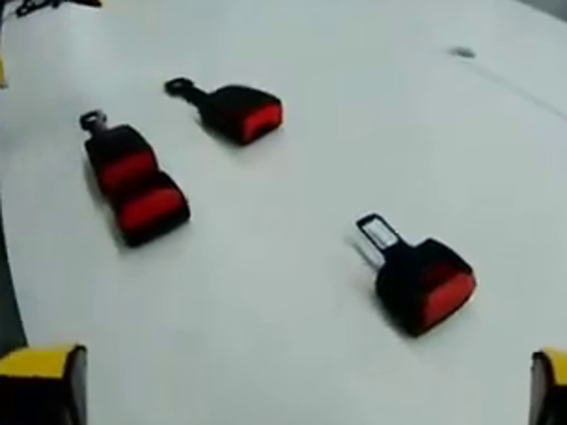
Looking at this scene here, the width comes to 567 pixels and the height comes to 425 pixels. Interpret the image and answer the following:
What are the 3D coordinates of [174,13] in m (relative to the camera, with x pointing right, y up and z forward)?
(-0.200, 0.356, 0.631)

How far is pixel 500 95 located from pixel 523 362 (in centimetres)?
35.5

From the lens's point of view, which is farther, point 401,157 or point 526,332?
point 401,157

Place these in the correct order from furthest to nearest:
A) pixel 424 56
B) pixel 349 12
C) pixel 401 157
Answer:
pixel 349 12, pixel 424 56, pixel 401 157

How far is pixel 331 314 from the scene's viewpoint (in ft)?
0.76

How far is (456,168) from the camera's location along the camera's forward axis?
326mm

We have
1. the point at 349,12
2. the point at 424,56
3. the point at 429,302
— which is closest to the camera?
the point at 429,302

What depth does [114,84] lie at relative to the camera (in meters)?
0.43

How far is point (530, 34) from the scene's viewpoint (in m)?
0.64

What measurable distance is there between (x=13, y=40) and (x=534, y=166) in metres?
0.90

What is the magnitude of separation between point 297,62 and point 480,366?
399mm

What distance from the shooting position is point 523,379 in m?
0.19

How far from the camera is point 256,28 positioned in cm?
55.8

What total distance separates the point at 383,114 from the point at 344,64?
0.398 feet

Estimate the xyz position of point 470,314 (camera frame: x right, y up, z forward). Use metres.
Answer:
(0.119, -0.067, 0.228)

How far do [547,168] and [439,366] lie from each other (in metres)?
0.25

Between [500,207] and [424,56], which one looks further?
[424,56]

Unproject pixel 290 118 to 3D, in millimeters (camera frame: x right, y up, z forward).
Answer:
(6, 92, 377)

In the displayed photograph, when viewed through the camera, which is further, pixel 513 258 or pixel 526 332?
pixel 513 258

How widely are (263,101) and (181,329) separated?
0.21 metres

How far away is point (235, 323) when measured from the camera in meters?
0.23

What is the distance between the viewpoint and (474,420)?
0.18 m

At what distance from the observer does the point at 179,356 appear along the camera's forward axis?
211 mm
